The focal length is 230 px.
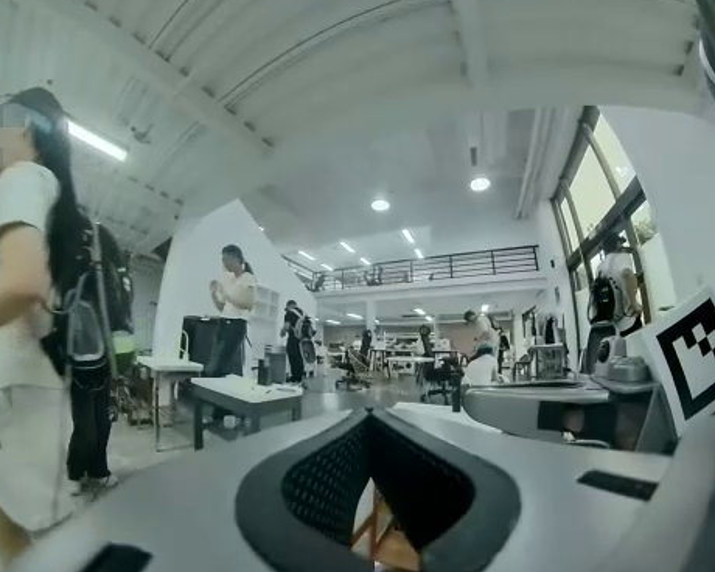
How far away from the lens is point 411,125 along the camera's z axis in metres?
1.516

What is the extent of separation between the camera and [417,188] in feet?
20.741

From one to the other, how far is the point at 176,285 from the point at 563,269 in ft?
23.829

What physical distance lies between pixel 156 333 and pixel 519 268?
788.3cm

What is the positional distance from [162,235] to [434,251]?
6812mm

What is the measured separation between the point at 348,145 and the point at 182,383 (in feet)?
9.417

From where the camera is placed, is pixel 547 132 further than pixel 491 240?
No

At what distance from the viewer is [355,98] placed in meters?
1.553

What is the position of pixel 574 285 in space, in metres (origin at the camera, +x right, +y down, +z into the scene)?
(4.850, -0.074, 4.122)

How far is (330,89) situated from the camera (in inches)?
58.42

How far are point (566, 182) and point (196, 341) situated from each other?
737.1 cm

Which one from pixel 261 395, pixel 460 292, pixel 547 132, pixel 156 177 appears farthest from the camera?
pixel 460 292

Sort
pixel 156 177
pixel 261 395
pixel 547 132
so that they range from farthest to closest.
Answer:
pixel 547 132 → pixel 156 177 → pixel 261 395

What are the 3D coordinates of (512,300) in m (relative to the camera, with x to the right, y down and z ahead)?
(4.496, 0.395, 6.066)

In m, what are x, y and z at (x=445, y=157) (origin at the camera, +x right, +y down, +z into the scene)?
(2.088, -3.109, 5.080)

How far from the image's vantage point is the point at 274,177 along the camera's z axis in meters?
2.144

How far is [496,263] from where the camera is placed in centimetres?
604.4

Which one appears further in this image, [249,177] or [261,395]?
[249,177]

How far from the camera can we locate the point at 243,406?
1.091m

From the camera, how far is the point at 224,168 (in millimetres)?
2276

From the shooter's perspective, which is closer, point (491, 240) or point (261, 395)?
point (261, 395)

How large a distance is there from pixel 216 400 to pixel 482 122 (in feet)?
19.340

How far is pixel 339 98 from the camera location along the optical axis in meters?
1.563
